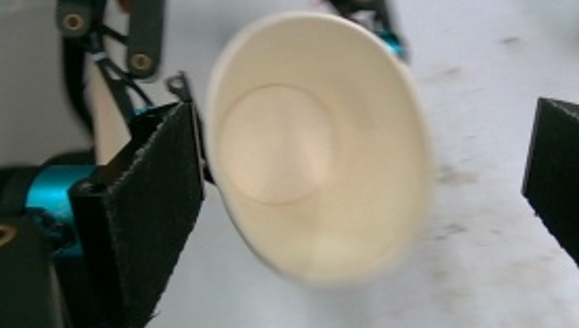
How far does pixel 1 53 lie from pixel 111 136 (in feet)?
3.805

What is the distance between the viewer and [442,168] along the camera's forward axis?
248 millimetres

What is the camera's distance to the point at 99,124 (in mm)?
290

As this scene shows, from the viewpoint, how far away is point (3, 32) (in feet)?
4.105

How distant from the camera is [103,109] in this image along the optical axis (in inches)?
11.51

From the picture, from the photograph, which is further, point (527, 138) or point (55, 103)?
point (55, 103)

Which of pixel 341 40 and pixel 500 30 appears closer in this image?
pixel 341 40

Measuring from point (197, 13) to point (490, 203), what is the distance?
235 mm

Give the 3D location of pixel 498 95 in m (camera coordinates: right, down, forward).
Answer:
(0.130, -0.043, 0.270)

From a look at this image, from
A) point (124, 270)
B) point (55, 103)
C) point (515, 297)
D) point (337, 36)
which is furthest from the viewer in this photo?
point (55, 103)

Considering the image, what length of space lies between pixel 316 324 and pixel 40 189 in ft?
0.513

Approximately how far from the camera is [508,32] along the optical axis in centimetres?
29.6

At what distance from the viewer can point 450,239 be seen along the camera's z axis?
0.746 feet

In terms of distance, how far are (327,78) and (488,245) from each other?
13.6 centimetres

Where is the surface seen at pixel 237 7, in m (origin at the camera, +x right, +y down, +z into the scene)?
(-0.037, -0.113, 0.327)

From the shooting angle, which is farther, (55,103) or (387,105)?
(55,103)

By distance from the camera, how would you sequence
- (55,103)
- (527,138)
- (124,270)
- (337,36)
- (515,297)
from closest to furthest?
1. (124,270)
2. (337,36)
3. (515,297)
4. (527,138)
5. (55,103)

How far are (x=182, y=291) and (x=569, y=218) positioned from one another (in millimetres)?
182

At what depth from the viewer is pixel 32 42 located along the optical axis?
4.032 feet

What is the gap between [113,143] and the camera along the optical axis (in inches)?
10.94

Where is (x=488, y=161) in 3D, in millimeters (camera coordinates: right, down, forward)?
(112, -1, 248)

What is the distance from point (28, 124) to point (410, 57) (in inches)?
41.51

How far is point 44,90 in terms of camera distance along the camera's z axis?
114.3 cm
